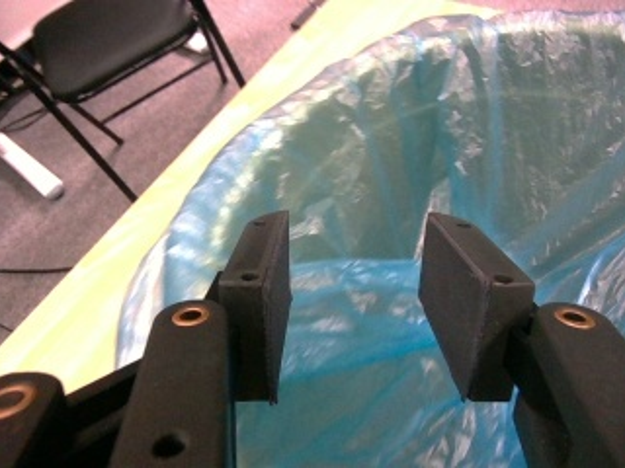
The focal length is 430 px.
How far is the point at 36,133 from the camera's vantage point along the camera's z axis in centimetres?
162.8

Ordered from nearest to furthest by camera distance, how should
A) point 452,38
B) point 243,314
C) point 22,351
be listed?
point 243,314 → point 452,38 → point 22,351

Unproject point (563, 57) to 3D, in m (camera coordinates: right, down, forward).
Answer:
(0.102, -0.072, 0.169)

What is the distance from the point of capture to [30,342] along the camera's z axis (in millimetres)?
395

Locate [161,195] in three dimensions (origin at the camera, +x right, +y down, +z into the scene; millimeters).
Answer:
(-159, -40, 449)

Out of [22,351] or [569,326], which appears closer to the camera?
[569,326]

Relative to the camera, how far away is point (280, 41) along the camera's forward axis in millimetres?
1541

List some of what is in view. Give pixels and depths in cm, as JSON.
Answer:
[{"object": "bag", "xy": [530, 147], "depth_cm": 18.4}]

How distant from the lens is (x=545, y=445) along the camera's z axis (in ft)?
0.208

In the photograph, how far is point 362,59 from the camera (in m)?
0.177

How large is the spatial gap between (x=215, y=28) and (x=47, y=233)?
840 millimetres

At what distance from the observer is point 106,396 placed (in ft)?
0.214

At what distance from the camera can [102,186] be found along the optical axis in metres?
1.383

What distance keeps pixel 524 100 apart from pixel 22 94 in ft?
7.018

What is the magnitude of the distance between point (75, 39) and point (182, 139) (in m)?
0.436

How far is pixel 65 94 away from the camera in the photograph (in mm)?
940

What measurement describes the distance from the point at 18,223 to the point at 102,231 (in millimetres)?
350

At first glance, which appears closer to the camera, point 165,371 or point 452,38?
point 165,371
